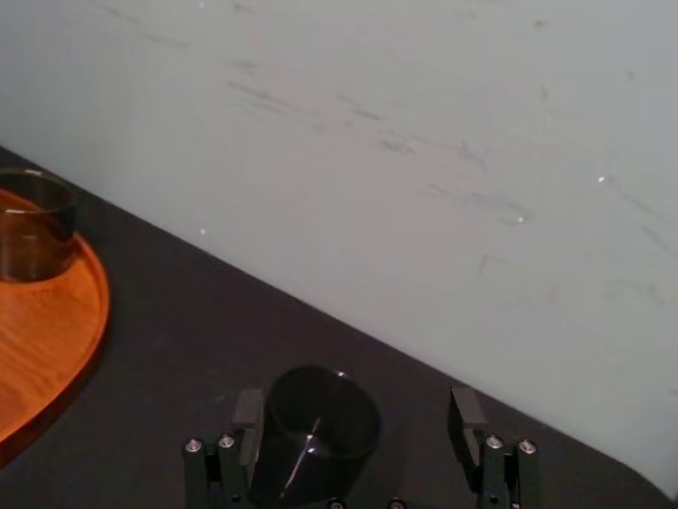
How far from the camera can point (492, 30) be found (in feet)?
1.147

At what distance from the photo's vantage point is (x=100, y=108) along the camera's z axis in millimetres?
469

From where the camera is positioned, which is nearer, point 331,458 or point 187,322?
point 331,458

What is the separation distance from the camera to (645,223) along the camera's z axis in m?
0.360

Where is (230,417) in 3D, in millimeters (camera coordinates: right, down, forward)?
(-71, 107, 301)

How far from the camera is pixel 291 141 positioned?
42.2 centimetres

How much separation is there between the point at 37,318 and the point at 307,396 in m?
0.190

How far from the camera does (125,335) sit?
1.089 feet

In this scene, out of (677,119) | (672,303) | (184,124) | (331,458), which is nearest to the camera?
(331,458)

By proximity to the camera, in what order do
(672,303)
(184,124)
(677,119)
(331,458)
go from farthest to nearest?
(184,124)
(672,303)
(677,119)
(331,458)

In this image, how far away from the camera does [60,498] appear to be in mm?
222

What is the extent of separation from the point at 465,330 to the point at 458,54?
0.237m

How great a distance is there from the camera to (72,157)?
49.6 cm

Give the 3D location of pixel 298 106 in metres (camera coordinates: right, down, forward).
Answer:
(-0.036, -0.130, 0.410)

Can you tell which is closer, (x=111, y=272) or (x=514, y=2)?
(x=514, y=2)

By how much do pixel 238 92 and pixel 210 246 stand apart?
0.513ft

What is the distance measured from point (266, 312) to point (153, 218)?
173 mm

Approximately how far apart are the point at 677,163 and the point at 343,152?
25.8 cm

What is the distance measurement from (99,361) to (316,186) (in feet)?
0.747

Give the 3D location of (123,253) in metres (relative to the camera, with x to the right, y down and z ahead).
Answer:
(-0.196, 0.000, 0.420)

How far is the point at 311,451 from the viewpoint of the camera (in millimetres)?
231

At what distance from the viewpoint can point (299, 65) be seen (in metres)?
0.398

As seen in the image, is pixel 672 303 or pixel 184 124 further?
pixel 184 124
